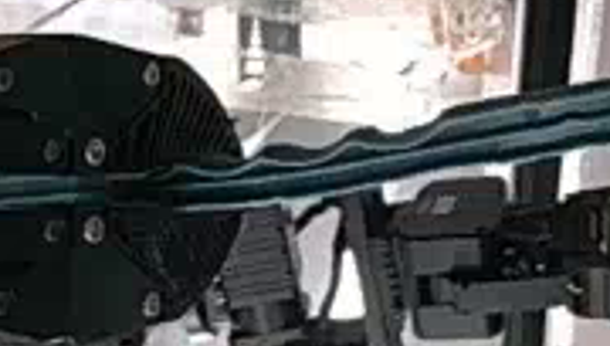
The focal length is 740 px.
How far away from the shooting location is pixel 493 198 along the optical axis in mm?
352

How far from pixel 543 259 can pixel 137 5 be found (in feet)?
1.513

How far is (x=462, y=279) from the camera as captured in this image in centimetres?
32.7

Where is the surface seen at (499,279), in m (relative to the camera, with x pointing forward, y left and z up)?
(0.320, -0.087, -0.048)

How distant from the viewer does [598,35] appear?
572mm

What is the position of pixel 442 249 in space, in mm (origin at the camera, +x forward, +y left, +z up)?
(330, -63, -35)

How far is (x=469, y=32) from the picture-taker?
25.05 inches

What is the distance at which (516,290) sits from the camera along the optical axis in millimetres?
316

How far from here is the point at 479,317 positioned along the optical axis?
331 mm

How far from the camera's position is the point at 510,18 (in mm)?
626

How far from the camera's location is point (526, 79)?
60.4cm
